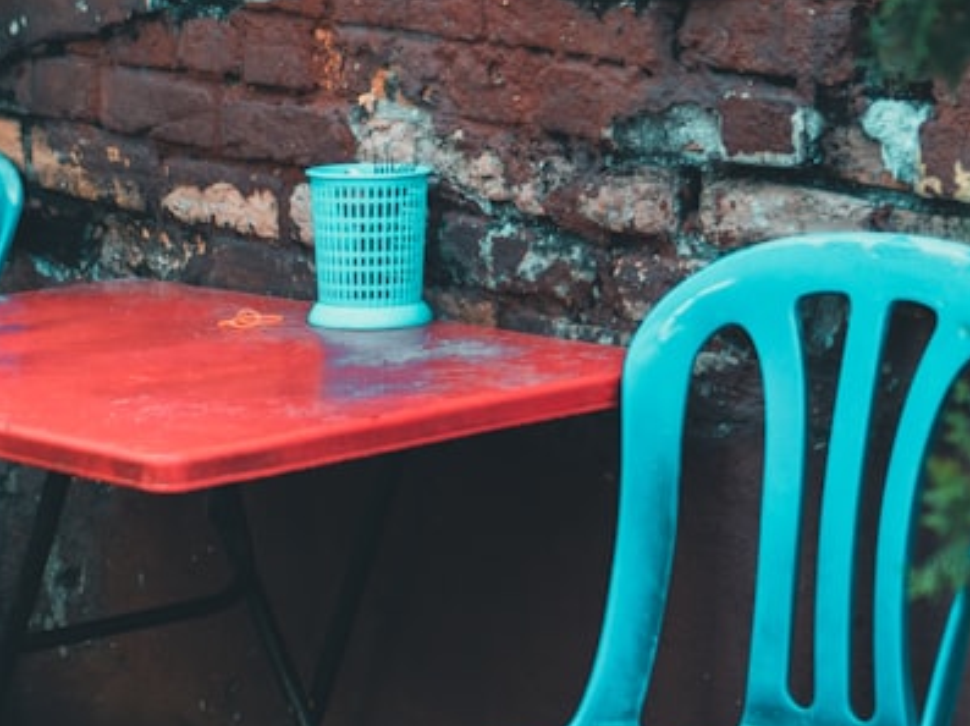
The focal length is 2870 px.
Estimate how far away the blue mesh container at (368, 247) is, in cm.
358.8
